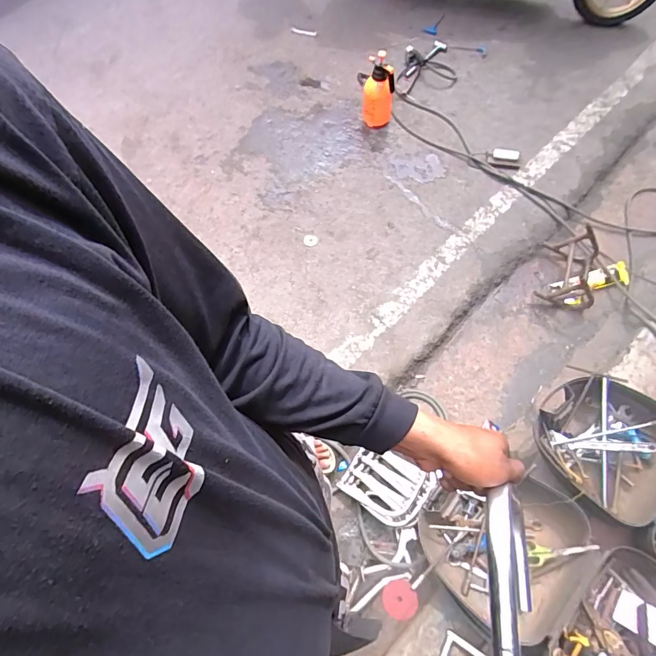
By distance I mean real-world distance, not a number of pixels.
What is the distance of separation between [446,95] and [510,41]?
0.51 m

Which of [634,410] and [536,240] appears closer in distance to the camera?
[634,410]

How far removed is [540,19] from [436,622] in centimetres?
277.6

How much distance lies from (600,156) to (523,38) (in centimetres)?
87.6

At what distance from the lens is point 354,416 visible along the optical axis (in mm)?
393

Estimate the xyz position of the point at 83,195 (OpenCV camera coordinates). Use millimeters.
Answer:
(-112, -61, 188)

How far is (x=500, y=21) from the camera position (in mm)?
2204

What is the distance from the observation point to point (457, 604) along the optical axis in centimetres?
113.8

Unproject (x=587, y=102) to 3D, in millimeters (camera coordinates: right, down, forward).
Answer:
(1282, -1111, 2018)

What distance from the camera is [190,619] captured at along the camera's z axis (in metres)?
0.18

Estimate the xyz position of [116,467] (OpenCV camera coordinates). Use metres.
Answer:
(-0.080, 0.053, 0.155)

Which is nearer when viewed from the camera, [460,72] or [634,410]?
[634,410]

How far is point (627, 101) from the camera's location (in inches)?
81.47

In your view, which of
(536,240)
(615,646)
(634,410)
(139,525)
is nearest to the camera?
(139,525)

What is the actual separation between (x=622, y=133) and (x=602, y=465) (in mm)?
1664

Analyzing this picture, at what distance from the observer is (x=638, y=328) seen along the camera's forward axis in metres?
1.46

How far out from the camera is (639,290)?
161.5 centimetres

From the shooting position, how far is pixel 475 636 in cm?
108.1

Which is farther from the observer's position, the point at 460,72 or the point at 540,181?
the point at 460,72

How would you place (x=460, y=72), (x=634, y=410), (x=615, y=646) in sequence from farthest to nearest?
(x=460, y=72) > (x=634, y=410) > (x=615, y=646)

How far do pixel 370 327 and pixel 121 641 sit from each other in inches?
57.46

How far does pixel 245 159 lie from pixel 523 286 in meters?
1.42

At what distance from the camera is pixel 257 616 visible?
0.22 m
